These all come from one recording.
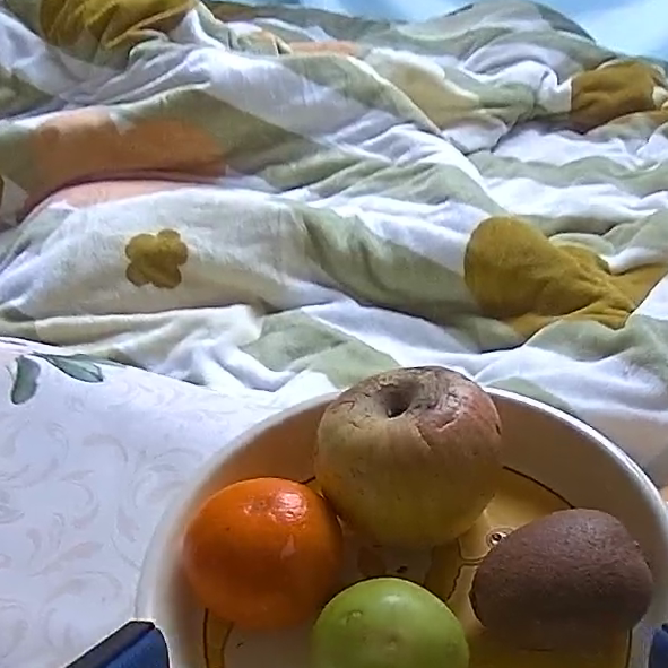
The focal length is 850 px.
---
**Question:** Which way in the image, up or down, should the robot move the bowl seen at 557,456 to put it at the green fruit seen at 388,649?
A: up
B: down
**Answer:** B: down

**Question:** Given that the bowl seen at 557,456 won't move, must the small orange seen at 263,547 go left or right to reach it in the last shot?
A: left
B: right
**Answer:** B: right

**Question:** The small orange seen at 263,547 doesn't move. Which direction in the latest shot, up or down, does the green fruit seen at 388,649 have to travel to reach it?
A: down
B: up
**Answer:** B: up

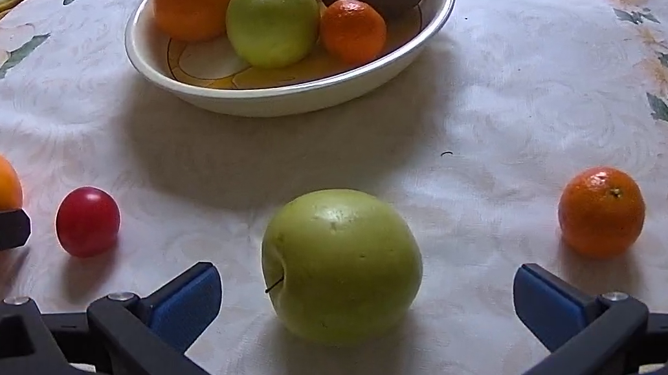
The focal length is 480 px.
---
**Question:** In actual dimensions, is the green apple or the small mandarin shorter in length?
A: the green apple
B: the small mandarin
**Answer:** B: the small mandarin

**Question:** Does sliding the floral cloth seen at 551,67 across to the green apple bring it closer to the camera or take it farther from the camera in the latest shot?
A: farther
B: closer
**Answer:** B: closer

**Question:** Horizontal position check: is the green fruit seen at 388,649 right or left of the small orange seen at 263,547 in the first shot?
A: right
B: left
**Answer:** A: right

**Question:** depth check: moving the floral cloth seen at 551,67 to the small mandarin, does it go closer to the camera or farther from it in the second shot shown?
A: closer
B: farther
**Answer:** A: closer

